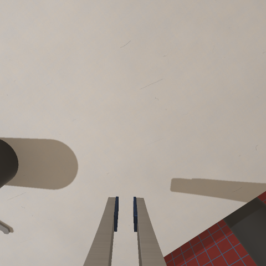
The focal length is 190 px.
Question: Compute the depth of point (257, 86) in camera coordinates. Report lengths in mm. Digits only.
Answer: 160

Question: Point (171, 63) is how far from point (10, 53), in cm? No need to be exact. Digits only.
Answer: 13

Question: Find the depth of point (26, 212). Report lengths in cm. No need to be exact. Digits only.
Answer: 18

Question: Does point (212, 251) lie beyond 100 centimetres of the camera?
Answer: no

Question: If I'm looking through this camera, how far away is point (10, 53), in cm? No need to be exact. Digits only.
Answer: 15

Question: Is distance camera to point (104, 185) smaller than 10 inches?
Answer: yes

